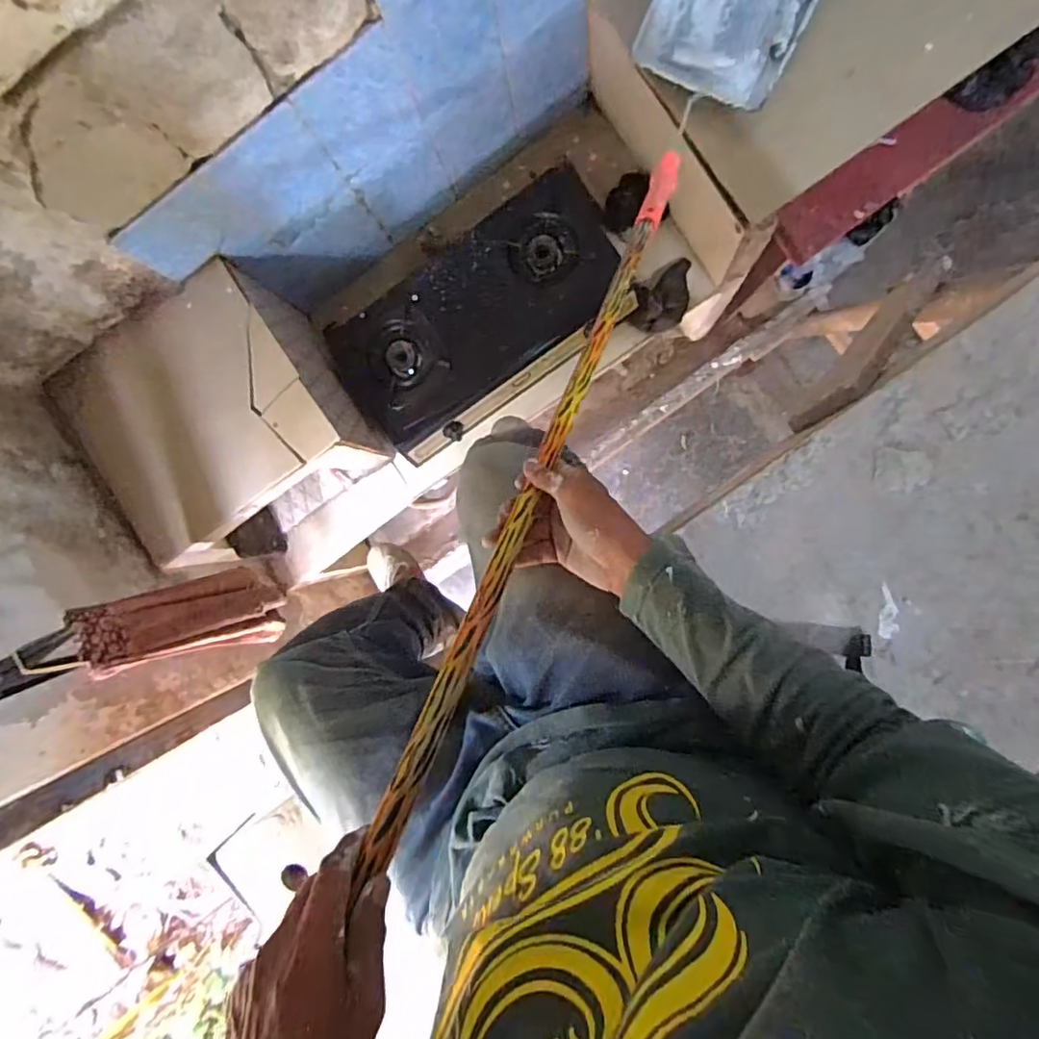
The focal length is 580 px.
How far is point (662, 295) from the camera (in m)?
1.392
